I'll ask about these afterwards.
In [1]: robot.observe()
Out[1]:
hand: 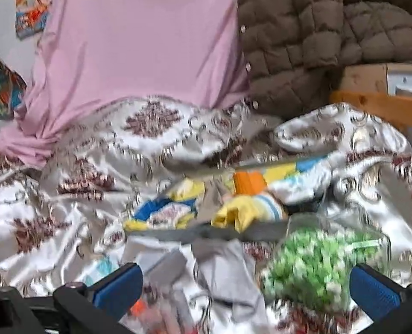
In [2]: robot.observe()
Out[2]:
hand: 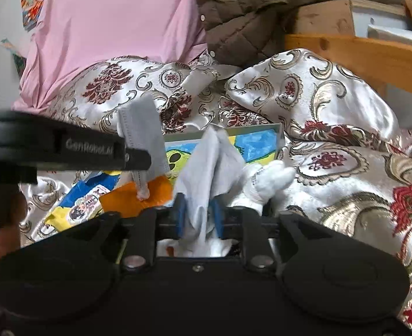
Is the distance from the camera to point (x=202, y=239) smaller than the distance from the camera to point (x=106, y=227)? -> Nope.
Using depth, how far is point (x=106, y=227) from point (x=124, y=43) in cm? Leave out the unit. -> 94.5
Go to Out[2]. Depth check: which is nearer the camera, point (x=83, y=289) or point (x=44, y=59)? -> point (x=83, y=289)
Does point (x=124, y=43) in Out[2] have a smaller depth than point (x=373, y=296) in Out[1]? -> Nope.
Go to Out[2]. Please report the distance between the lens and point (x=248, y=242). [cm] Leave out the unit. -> 7.3
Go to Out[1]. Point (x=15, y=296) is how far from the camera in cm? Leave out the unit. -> 7.9
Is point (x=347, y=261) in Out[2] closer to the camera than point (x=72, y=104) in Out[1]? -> Yep.
